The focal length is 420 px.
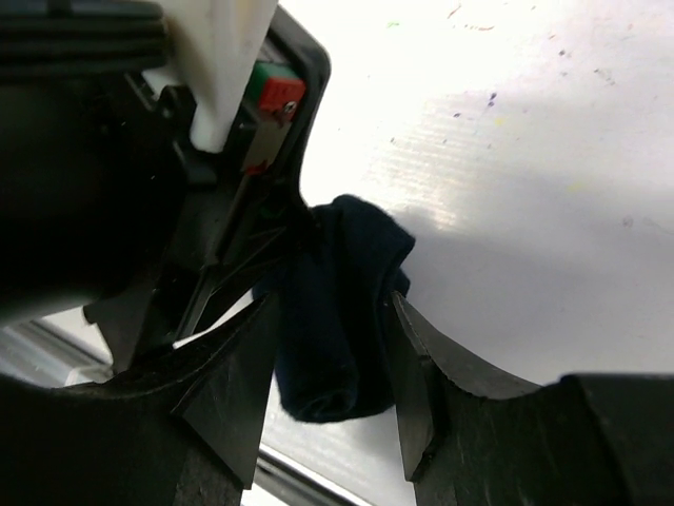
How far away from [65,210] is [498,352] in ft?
0.492

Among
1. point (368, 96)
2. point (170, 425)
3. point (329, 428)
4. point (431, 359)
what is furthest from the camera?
point (368, 96)

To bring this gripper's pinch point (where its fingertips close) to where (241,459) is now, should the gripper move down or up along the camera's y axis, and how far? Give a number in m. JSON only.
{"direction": "down", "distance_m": 0.033}

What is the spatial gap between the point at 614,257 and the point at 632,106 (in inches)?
2.39

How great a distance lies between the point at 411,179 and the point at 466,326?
69 millimetres

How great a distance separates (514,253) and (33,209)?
15.6 centimetres

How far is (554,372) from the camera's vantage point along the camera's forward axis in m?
0.154

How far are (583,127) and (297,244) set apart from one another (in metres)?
0.126

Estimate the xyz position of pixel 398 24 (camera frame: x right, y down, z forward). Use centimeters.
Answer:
(2.7, -11.4, 20.8)

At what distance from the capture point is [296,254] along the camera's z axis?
177 millimetres

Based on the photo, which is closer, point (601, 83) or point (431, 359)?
point (431, 359)

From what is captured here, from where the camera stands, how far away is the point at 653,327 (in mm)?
145

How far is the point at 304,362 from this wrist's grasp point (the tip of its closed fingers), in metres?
0.030

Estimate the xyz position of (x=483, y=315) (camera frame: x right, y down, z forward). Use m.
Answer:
(0.056, 0.026, 0.167)

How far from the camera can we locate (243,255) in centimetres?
13.8

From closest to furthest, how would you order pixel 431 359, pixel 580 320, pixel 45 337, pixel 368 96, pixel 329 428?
pixel 431 359
pixel 580 320
pixel 329 428
pixel 368 96
pixel 45 337

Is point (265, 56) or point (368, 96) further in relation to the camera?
point (368, 96)

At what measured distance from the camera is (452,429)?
0.182ft

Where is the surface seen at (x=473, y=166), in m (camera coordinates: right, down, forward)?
(0.056, -0.037, 0.181)

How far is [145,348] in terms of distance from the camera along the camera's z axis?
0.100 metres

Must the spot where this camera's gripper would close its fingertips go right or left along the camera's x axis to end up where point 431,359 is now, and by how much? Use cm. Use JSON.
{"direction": "right", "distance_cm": 2.3}

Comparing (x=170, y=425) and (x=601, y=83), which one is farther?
(x=601, y=83)

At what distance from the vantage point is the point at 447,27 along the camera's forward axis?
0.649 ft

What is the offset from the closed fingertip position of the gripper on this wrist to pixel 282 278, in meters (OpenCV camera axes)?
(-0.021, -0.007, 0.027)

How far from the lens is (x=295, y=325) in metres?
0.168

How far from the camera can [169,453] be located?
6.2 centimetres

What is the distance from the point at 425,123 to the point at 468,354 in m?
0.131
